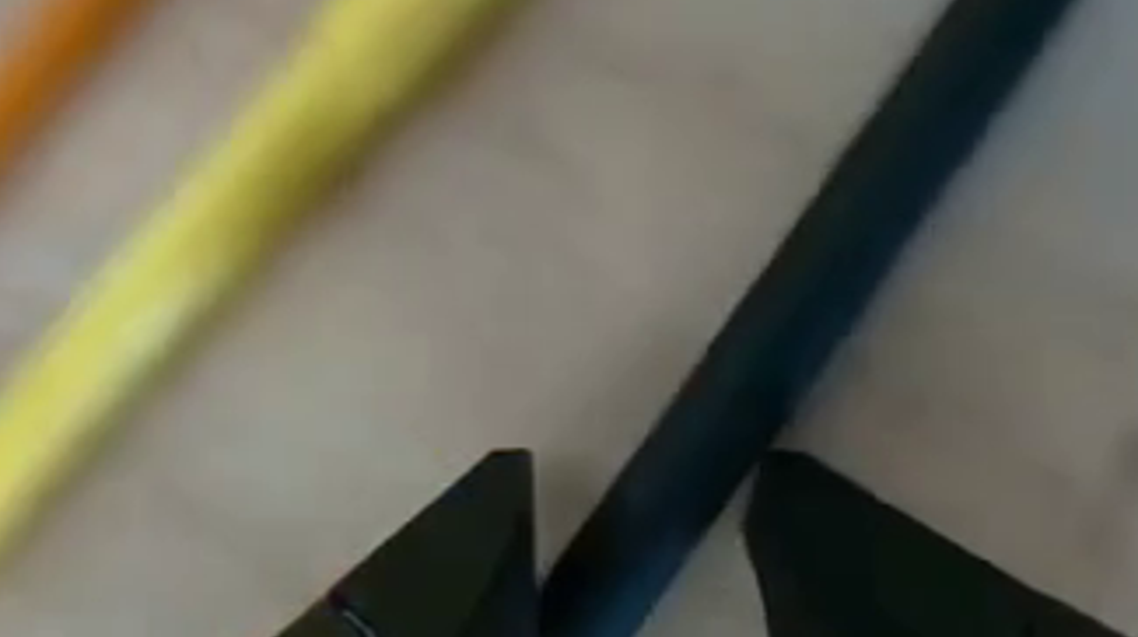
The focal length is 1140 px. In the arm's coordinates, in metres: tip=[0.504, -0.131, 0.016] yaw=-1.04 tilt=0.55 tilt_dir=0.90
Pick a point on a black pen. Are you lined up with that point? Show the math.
Black pen: at (723, 421)
Going straight down, the gripper lands at: (653, 501)
Gap right in the image ≈ 0.007 m
Gap up in the image ≈ 0.008 m
Image right, in the arm's axes = (cos(yaw), sin(yaw)) = (cos(-1.04), sin(-1.04)) = (0.506, -0.862)
Image up, in the arm's axes = (-sin(yaw), cos(yaw)) = (0.862, 0.506)
Move = gap right · image right + gap up · image up = 0.007 · (0.506, -0.862) + 0.008 · (0.862, 0.506) = (0.010, -0.002) m
Goal = tip + move = (0.504, -0.131) + (0.010, -0.002) = (0.514, -0.133) m
Distance to move = √(0.010² + (-0.002)²) = 0.010 m
Lined up (within 0.02 m)? 0.010 < 0.02, so yes
